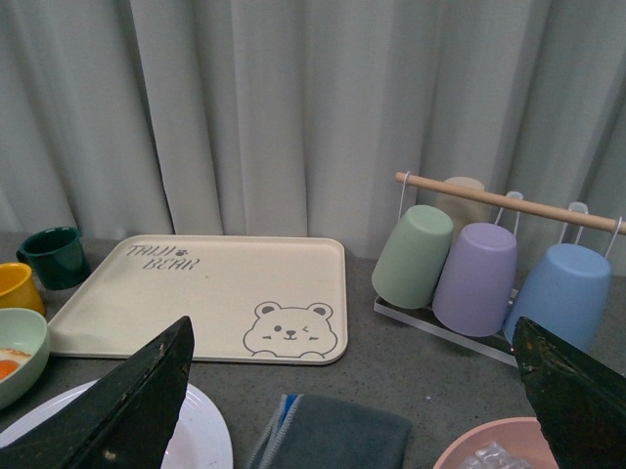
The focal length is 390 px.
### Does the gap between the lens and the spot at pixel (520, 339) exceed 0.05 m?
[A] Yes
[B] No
A

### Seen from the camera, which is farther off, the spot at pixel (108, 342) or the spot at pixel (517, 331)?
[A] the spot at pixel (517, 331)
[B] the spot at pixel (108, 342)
B

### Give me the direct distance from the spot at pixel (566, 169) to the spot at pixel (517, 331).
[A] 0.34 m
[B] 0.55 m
B

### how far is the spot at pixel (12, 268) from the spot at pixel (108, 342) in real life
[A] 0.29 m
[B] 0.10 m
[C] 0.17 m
C

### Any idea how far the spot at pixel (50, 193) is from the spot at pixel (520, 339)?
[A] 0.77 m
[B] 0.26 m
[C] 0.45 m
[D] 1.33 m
A

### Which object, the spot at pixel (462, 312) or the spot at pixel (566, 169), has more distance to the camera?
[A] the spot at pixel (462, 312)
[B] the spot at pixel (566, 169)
B

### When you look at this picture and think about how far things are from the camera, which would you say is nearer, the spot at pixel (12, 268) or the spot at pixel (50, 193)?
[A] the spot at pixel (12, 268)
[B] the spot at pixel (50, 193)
A

